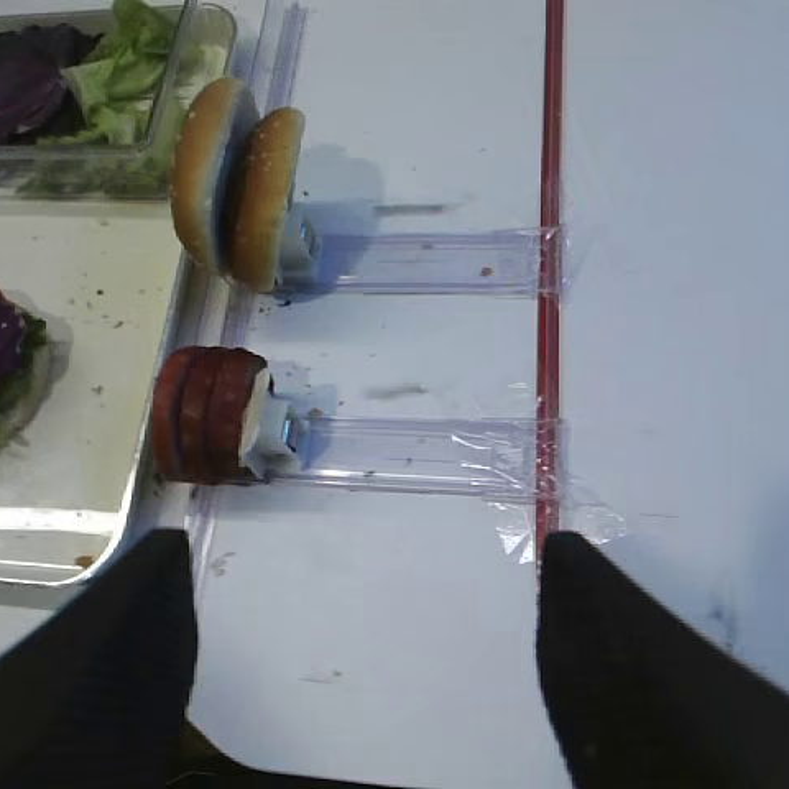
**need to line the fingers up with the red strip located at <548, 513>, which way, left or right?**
right

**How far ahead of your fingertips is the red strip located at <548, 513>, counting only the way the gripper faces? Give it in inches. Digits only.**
8.6

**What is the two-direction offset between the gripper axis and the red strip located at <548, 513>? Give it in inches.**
right by 3.3, down by 4.8

